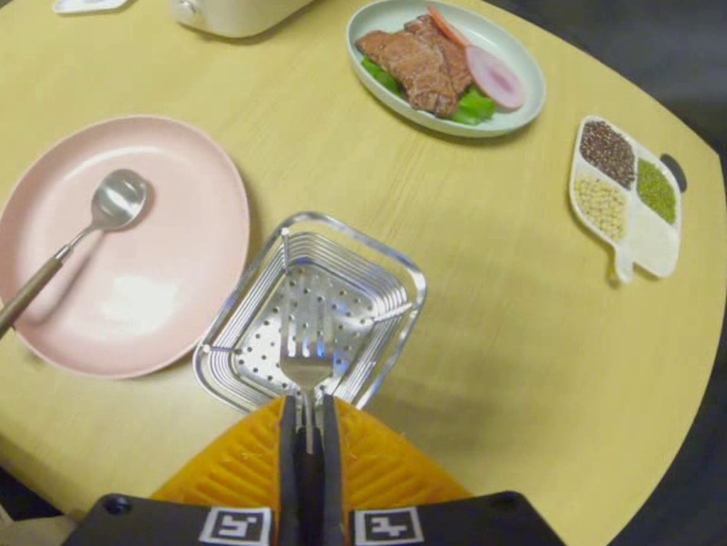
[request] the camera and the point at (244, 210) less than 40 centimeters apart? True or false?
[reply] True.
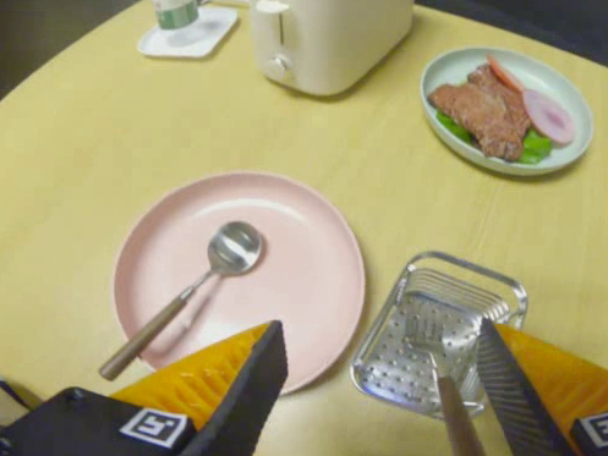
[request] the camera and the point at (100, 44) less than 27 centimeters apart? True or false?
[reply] False.
